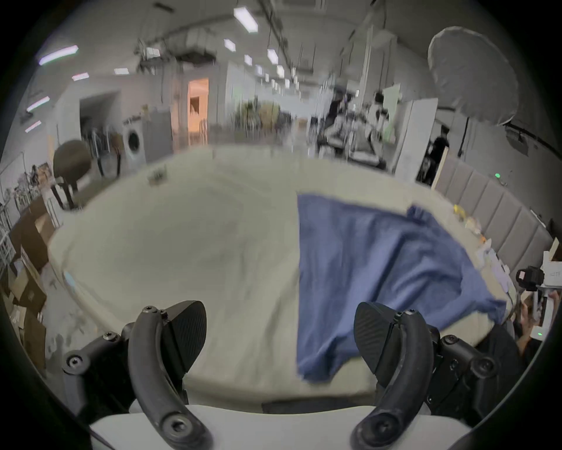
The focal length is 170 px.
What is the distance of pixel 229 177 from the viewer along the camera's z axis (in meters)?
0.612

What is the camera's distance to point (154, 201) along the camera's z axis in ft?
1.393

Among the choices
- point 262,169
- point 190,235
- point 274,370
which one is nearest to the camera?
point 274,370

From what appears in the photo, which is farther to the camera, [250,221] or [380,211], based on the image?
[380,211]

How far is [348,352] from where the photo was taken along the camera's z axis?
17.8 cm

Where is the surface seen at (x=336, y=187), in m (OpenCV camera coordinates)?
(0.225, -0.156, 0.648)

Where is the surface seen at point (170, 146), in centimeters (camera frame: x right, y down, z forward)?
(-167.9, -120.4, 198.2)

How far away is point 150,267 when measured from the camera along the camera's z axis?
247 mm

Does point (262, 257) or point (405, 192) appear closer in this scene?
point (262, 257)

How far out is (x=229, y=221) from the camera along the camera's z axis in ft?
1.265

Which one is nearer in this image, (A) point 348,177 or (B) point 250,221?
(B) point 250,221

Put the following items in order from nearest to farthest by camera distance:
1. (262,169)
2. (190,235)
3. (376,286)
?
(376,286) < (190,235) < (262,169)

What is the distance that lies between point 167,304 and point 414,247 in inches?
22.99

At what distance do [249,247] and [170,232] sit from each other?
194mm

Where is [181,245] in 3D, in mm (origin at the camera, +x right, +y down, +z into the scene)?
(-208, 41, 305)

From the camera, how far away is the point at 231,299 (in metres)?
0.234

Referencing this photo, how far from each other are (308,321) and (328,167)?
0.882 metres

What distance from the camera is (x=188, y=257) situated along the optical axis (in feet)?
0.933

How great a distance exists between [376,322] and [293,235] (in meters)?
0.298

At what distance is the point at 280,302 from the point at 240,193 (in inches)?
14.41

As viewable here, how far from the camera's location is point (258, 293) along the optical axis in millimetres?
250

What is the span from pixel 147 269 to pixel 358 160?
320.1cm

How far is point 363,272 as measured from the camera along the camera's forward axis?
11.80 inches
